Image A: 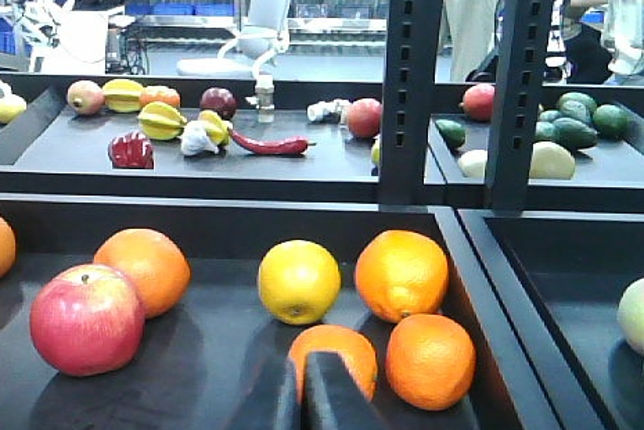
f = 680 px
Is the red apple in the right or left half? Left.
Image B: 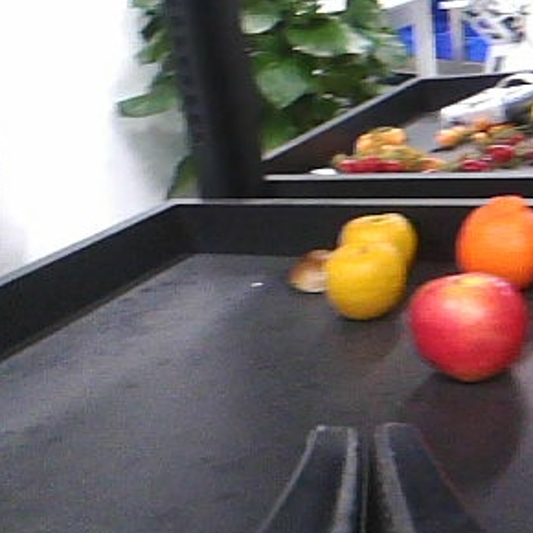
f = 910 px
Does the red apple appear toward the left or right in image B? Right.
